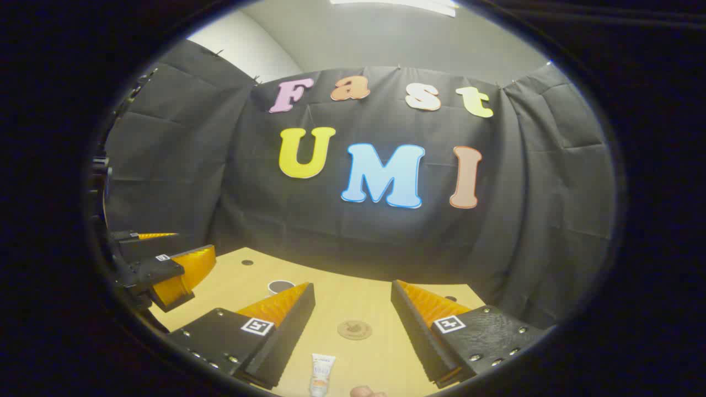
What's the camera depth reading for the point at column 339, row 188? -> About 84.8 cm.
What distance is the round coaster at column 355, row 329 from the camera at? -> About 37.5 cm.
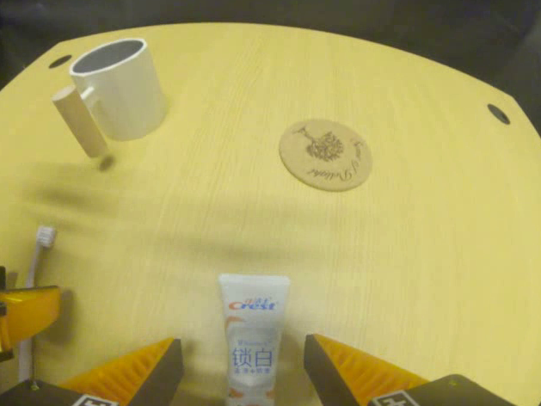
What's the camera depth reading for the white plastic toothpaste tube at column 253, row 366? -> About 14.7 cm.
What distance is the round brown wooden coaster at column 325, row 154 from the camera at? -> About 27.5 cm.
